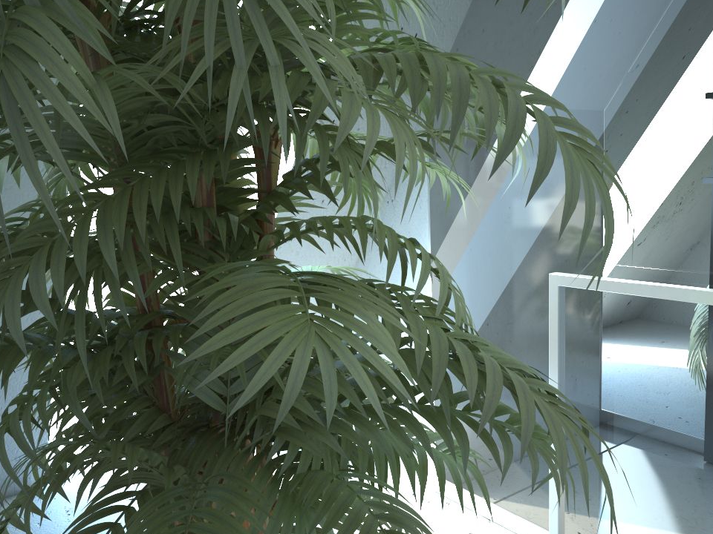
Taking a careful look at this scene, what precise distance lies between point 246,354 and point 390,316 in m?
0.14

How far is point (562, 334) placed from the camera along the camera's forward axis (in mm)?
1714

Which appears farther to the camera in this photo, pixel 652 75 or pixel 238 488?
pixel 652 75

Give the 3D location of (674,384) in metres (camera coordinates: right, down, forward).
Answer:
(0.77, 0.29, 1.60)

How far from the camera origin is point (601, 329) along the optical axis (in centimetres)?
175

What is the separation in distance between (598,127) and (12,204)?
4.93 feet

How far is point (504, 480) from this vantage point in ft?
6.85

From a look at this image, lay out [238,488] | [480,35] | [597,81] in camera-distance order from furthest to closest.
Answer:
[480,35] > [597,81] > [238,488]

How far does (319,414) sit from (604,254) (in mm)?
351

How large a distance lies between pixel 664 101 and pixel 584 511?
112 centimetres

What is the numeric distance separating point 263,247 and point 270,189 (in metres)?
0.07

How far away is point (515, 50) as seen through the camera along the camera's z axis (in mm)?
1869

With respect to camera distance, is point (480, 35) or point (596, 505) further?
point (480, 35)

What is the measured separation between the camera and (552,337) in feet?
5.64

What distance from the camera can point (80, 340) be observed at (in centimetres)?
65

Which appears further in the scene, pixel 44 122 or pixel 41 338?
pixel 41 338

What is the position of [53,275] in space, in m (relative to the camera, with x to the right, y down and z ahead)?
(-0.27, 0.01, 0.59)

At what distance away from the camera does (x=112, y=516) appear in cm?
227

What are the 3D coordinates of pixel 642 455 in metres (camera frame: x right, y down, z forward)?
(0.73, 0.48, 1.69)

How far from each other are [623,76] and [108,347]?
4.59 feet

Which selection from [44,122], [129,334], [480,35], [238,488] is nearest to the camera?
[44,122]

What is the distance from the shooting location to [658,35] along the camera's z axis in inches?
60.5

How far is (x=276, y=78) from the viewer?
1.42 feet
